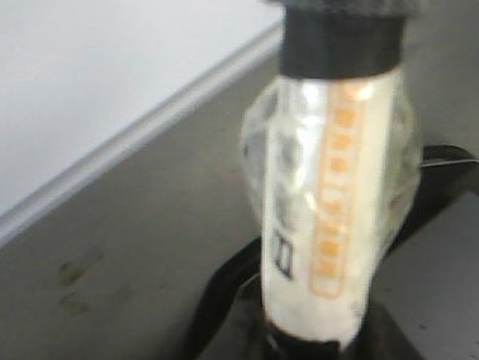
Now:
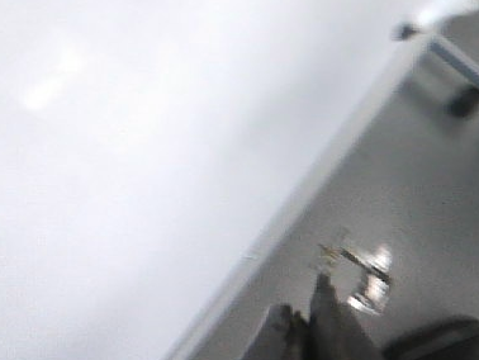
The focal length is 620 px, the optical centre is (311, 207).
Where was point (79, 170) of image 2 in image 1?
out of view
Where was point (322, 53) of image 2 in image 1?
out of view
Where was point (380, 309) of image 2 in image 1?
hidden
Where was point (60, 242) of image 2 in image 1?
out of view
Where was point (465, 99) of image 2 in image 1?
out of view
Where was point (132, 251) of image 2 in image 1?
out of view
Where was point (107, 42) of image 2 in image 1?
out of view
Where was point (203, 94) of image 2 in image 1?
out of view
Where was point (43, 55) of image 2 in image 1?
out of view
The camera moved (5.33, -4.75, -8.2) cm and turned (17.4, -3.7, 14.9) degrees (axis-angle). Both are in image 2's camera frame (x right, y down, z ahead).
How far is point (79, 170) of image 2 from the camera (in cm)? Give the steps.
Match in image 1: out of view, so can't triangulate
Depth by eye ≈ 25.5 cm
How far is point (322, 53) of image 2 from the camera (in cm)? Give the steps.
Match in image 1: out of view, so can't triangulate
Depth by eye ≈ 34.5 cm
